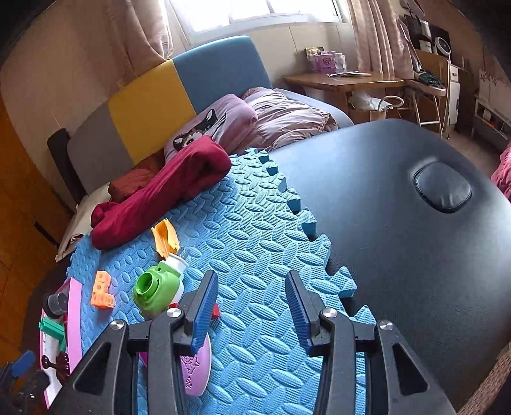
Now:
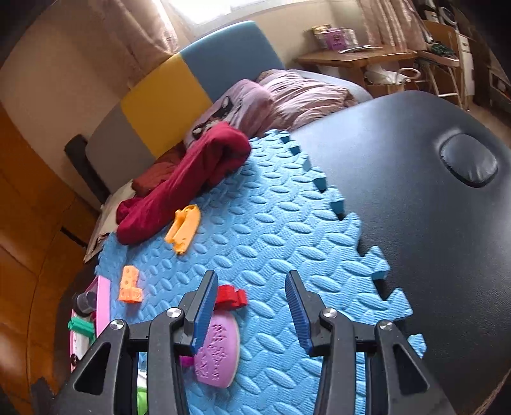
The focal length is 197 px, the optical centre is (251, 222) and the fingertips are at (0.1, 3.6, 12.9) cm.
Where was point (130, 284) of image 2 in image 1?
[102, 289]
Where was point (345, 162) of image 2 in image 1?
[321, 185]
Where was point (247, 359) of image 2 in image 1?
[219, 369]
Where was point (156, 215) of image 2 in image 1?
[132, 222]
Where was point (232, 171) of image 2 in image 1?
[210, 186]
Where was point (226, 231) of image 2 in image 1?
[200, 244]
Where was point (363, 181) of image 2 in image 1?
[337, 205]
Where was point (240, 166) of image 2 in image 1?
[218, 182]
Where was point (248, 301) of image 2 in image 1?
[220, 314]
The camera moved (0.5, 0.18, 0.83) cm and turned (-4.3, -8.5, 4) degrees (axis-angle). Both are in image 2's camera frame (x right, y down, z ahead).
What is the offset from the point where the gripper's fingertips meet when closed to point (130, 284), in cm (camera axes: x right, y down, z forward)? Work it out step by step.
In image 1: (102, 289)
Lens distortion: too large to triangulate
Depth by eye ≈ 25.5 cm
Right of the camera ≈ -19.0 cm
Down from the camera ≈ 9.7 cm
From the fingertips = (right, down, depth) - fingertips = (-19.0, 9.7, 25.5) - (0.1, 3.6, 12.9) = (-19.1, 6.1, 12.6) cm
Would closing now pinch that exact spot? no
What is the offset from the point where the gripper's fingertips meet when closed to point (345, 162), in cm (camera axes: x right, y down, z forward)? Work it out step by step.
In image 1: (321, 185)
Lens distortion: too large to triangulate
Depth by eye ≈ 24.0 cm
Right of the camera ≈ 13.1 cm
Down from the camera ≈ -8.4 cm
From the fingertips = (right, down, depth) - fingertips = (13.1, -8.4, 24.0) - (0.1, 3.6, 12.9) = (13.0, -12.0, 11.1) cm
Would closing now pinch that exact spot? no
